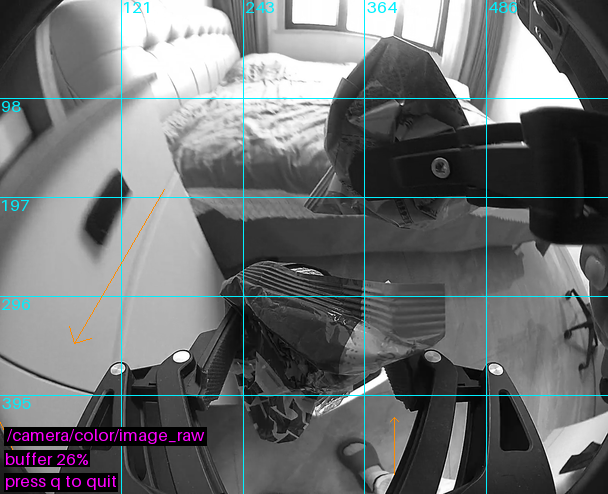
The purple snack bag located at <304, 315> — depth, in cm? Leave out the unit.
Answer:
9.2
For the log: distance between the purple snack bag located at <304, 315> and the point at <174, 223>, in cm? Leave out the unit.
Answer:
31.2
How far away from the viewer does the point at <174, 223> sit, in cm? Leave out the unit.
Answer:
32.0
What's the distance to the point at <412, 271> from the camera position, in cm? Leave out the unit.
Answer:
94.7
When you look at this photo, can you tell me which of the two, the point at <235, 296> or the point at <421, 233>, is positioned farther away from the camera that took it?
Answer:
point at <421, 233>
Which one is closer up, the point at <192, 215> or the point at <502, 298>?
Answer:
point at <192, 215>
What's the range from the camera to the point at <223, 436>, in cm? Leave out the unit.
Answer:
56.0
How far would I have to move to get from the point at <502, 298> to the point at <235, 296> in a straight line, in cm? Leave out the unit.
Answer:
129.5
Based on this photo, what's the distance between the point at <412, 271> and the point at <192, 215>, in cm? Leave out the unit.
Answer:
89.1
